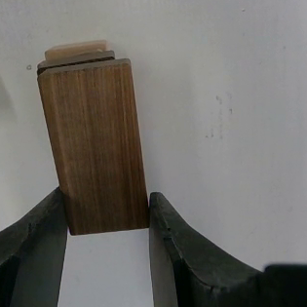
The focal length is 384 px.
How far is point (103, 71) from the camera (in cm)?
12.2
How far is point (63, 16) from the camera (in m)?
0.206
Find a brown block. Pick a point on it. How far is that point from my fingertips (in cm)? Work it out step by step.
Where the fingertips would meet: at (108, 198), depth ≈ 14.9 cm
Brown block: at (93, 138), depth ≈ 12.9 cm
Ahead = object depth − fingertip depth = 12.9 − 14.9 = -2.0 cm
Right of the fingertips ≈ -0.4 cm
Down from the fingertips ≈ -2.3 cm
Distance = √(ahead² + right² + down²) = √((-2.0)² + (-0.4)² + (-2.3)²) = 3.1 cm
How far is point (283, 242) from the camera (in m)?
0.259
